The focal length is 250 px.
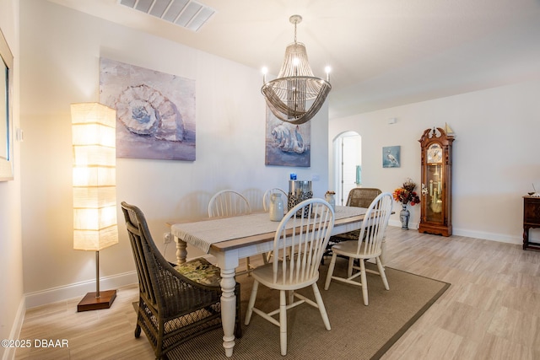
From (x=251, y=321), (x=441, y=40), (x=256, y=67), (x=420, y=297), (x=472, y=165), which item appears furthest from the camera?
(x=472, y=165)

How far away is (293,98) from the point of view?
7.07ft

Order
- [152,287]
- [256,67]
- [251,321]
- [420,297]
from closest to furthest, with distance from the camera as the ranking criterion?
[152,287] < [251,321] < [420,297] < [256,67]

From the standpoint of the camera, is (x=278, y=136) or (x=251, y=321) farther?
(x=278, y=136)

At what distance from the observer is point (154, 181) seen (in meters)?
2.65

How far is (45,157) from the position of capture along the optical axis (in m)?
2.12

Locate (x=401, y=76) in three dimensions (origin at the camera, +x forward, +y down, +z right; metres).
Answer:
(3.68, -1.51, 1.91)

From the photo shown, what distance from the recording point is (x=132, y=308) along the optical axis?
2.09m

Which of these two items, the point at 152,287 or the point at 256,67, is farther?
the point at 256,67

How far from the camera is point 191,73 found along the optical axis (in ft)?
9.52

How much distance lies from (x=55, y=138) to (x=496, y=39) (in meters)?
4.39

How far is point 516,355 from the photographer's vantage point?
1.53m

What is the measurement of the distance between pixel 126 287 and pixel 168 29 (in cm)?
259

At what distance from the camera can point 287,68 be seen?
2148 mm

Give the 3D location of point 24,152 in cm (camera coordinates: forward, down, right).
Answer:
(204, -22, -199)

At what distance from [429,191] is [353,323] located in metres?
3.83

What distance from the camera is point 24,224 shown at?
2.05 metres

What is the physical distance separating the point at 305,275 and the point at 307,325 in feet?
1.40

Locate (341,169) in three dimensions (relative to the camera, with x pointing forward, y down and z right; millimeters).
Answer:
(7133, -286, 2014)

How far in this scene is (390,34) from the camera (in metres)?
2.57

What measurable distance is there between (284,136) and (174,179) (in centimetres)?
176

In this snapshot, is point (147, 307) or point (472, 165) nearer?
point (147, 307)

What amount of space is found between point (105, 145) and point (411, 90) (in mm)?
4544
